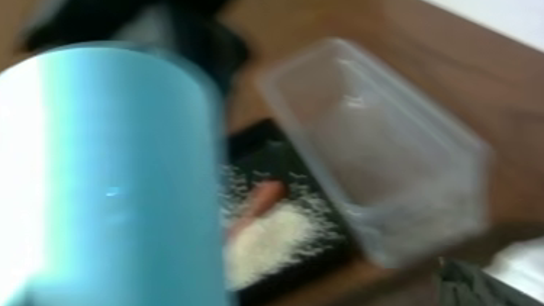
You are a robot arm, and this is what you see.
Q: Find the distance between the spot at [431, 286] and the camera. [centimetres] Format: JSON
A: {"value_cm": 46.2}
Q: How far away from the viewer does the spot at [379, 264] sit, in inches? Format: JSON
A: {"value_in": 19.4}
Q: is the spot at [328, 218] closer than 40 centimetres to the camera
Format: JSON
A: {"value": false}
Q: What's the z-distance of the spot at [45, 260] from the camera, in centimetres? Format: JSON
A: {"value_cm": 9.6}
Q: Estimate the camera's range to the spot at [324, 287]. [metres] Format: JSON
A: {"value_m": 0.498}
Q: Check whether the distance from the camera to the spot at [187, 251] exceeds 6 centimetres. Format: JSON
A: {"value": true}
